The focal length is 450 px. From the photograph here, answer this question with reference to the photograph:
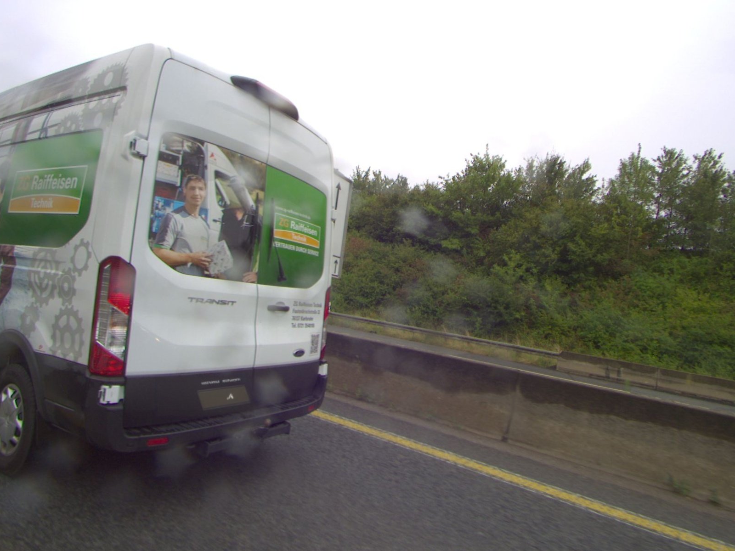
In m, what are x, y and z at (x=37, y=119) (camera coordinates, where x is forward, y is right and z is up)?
(3.33, -2.35, 1.07)

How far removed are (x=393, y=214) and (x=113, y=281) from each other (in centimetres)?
3756

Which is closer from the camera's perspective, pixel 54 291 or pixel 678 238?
pixel 54 291

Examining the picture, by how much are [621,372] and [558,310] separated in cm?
825

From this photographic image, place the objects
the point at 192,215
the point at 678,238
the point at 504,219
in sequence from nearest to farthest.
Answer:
1. the point at 192,215
2. the point at 678,238
3. the point at 504,219

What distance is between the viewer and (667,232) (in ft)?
100

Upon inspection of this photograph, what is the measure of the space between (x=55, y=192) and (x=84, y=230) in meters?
0.53

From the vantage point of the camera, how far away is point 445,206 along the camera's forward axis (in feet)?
121

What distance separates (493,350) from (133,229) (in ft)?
73.6

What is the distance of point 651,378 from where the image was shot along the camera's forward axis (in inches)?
741

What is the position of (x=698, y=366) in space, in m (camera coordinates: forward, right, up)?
(20.60, 15.42, -4.08)

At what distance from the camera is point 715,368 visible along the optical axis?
828 inches

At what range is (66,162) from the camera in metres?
2.89

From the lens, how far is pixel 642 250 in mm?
31256

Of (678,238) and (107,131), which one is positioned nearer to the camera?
(107,131)

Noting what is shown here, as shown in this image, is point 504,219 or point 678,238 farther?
point 504,219

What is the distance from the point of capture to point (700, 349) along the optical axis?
2203 centimetres

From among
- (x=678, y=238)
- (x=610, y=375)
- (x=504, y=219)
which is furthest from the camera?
(x=504, y=219)

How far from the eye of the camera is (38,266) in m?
2.92

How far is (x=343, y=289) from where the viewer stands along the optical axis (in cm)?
385

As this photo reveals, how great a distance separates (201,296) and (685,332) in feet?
86.1

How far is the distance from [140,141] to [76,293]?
3.01 ft

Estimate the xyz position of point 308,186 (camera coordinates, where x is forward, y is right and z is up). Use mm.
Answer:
(3488, -446, 650)
